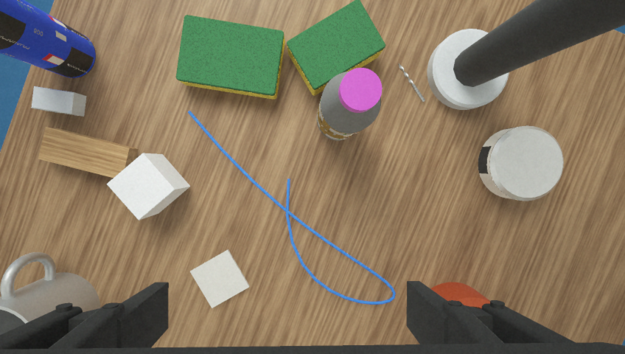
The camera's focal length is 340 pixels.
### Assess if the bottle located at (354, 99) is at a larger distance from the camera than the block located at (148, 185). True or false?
false

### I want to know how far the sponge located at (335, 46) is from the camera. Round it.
approx. 37 cm

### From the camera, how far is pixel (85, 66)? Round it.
approx. 38 cm

